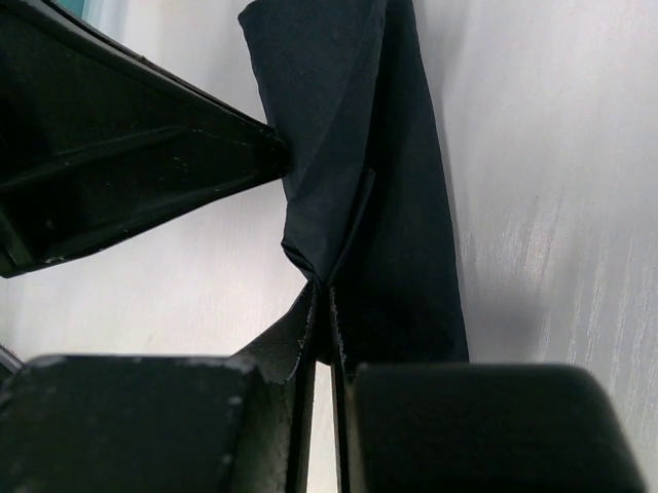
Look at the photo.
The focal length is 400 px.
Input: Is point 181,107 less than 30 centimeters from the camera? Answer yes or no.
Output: yes
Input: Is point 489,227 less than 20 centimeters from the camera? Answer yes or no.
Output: yes
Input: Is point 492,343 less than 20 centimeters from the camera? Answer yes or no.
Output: yes
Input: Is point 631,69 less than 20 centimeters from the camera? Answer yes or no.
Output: yes
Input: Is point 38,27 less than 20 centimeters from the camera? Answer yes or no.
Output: yes
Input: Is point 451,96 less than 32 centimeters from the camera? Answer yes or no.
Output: yes
